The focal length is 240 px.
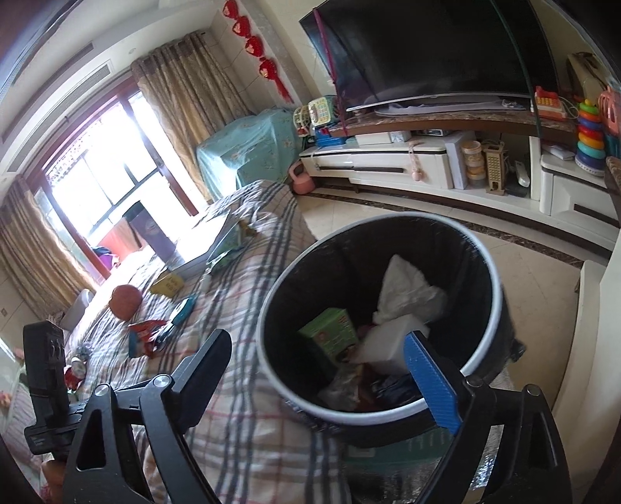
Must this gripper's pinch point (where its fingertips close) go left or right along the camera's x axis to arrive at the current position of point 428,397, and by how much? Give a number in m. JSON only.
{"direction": "right", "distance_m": 0.044}

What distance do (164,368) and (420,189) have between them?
3.821 feet

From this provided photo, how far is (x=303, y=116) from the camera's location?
58.01 inches

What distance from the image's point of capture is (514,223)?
719mm

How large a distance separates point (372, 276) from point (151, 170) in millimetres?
4124

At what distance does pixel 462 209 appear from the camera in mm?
922

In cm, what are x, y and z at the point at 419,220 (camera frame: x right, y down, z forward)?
(10.3, -4.6, 21.7)

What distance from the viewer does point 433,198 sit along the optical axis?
40.49 inches

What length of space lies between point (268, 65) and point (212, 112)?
3.189 ft

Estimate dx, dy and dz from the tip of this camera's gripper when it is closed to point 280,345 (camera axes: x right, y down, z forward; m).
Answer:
(-0.033, 0.035, 0.080)

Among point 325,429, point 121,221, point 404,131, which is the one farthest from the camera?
point 121,221

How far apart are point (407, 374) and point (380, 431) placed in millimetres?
89

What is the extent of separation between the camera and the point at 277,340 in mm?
208

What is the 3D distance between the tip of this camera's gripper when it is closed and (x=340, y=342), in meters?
0.130

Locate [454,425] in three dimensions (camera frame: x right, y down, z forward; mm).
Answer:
(45, 51, 54)

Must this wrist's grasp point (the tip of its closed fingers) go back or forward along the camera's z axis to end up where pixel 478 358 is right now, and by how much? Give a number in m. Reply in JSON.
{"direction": "back", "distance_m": 0.027}

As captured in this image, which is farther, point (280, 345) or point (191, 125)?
point (191, 125)

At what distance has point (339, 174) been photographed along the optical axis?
1.459m

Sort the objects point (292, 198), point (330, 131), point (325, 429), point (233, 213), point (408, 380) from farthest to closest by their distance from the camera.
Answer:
point (330, 131), point (292, 198), point (233, 213), point (408, 380), point (325, 429)

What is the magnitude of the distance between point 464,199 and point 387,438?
1039mm

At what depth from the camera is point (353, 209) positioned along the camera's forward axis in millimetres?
1352

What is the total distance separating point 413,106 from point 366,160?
42.0cm

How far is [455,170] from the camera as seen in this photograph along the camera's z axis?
820 mm

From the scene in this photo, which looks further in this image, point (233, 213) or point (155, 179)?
point (155, 179)

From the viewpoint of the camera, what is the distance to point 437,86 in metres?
0.735

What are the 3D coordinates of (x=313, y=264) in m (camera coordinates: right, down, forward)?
(-0.002, -0.002, 0.262)

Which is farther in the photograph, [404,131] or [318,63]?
[318,63]
